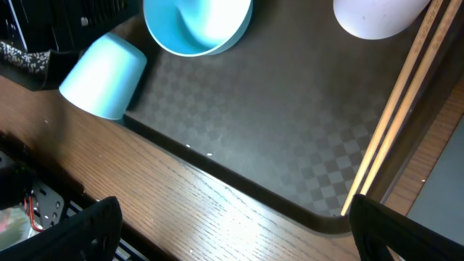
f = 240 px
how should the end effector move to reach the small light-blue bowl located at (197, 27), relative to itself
4.0 cm to the left, 6.5 cm up, 23.0 cm forward
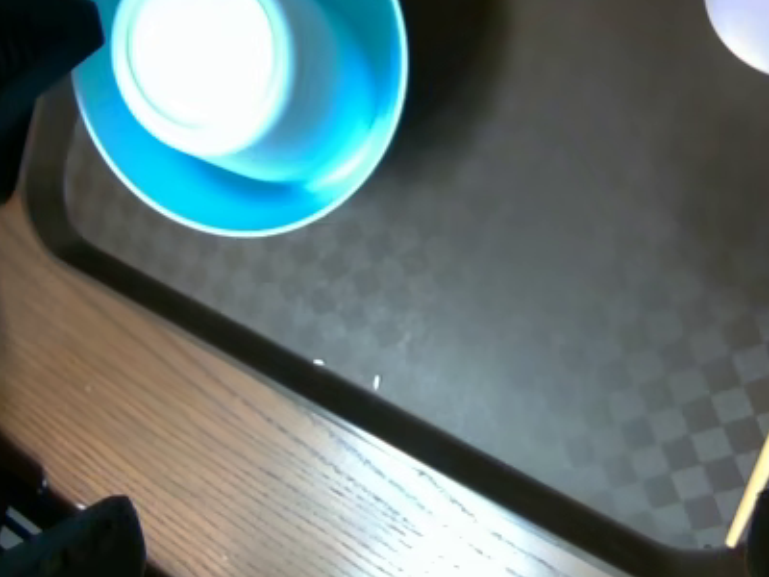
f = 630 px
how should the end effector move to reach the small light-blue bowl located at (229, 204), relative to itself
8.2 cm to the left, 0.8 cm up, 17.5 cm forward
